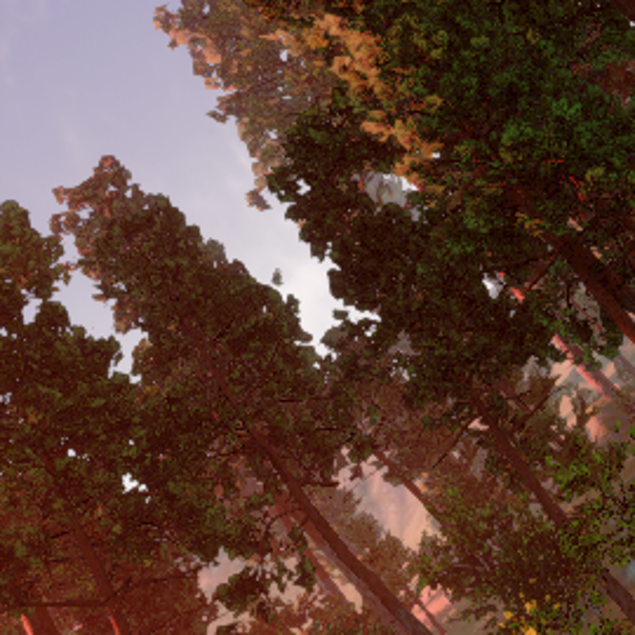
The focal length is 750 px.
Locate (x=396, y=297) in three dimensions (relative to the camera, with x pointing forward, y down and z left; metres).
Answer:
(30.47, -0.88, -3.40)

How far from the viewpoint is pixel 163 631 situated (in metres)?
48.3

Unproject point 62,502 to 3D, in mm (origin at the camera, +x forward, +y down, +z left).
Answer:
(31034, 6777, 9145)

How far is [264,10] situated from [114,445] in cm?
1805

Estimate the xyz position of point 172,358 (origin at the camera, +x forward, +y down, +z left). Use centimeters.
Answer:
(3881, 185, 662)

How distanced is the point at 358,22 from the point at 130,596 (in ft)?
110

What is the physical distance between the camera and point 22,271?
43.5 metres

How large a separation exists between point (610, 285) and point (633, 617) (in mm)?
13532

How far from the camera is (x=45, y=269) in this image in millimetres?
44263

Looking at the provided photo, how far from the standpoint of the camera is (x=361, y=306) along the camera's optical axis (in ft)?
111

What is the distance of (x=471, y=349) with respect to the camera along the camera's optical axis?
29.9m

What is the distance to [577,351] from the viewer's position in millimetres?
65085

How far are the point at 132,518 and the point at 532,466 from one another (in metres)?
16.6

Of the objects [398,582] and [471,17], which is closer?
[471,17]

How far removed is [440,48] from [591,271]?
8.59 meters

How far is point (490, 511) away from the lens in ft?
119

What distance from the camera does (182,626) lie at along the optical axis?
4650cm

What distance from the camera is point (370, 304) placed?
32.7 metres

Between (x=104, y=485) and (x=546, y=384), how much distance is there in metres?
34.7
